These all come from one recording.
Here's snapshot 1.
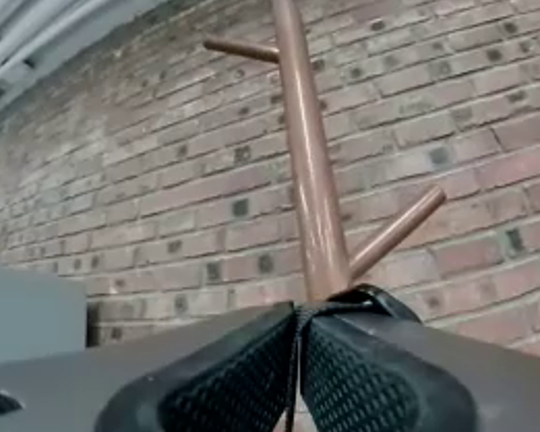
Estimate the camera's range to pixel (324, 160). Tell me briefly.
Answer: About 222 mm from the camera.
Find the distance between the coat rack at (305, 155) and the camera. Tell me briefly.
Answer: Estimated at 223 mm.
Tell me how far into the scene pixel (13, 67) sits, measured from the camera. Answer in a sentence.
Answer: The depth is 1159 mm.
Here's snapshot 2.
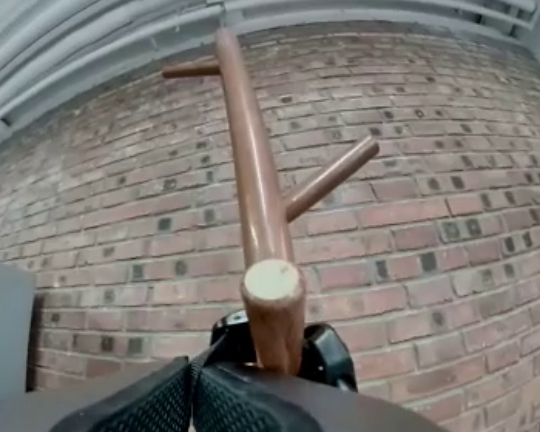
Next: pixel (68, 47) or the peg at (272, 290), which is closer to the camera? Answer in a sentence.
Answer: The peg at (272, 290) is nearer.
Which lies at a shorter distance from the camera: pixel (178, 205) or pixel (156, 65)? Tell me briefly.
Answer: Pixel (178, 205), by the look of it.
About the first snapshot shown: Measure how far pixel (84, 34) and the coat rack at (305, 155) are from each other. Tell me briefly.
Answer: Estimated: 1528 mm.
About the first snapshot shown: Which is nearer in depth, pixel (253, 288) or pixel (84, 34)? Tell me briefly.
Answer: Pixel (253, 288), I think.
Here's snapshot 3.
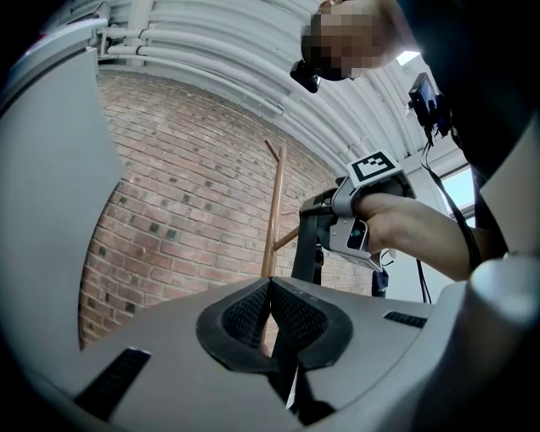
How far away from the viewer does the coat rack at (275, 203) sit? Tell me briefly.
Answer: 364 mm, roughly.
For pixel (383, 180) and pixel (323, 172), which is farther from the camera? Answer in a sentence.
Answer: I think pixel (323, 172).
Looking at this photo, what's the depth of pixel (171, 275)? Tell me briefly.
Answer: Estimated at 416 mm.
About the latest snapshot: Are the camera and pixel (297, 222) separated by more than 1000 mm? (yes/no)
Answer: No.
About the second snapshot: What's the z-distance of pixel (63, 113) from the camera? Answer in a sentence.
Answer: It's roughly 850 mm from the lens.
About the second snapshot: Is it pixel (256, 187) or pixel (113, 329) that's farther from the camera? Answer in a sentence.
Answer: Pixel (113, 329) is further.
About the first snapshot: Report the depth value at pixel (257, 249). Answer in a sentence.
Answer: The depth is 598 mm.
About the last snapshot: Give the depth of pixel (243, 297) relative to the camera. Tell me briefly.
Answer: Somewhere near 72 mm.
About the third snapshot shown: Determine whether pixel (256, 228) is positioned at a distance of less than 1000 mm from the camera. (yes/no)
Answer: Yes.
